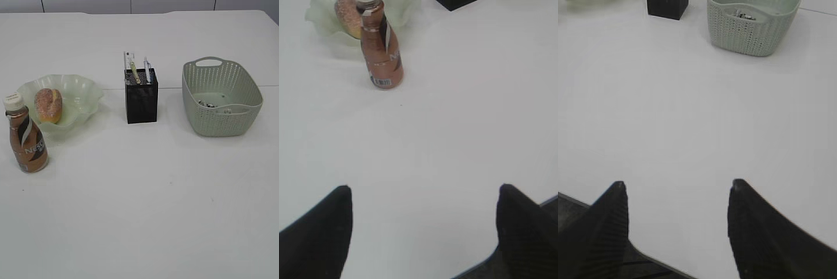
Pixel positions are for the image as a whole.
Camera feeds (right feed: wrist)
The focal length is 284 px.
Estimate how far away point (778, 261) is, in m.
0.068
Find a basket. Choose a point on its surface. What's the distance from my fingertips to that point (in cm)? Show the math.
Where the fingertips would meet: at (677, 188), depth: about 12.1 cm
Basket: at (748, 32), depth: about 48.6 cm
Ahead = object depth - fingertip depth = 48.6 - 12.1 = 36.5 cm
Right of the fingertips: about 11.8 cm
Down from the fingertips: about -18.8 cm
Total distance = sqrt(ahead^2 + right^2 + down^2) = sqrt(36.5^2 + 11.8^2 + (-18.8)^2) = 42.7 cm
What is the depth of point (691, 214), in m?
0.346
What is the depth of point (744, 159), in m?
0.393
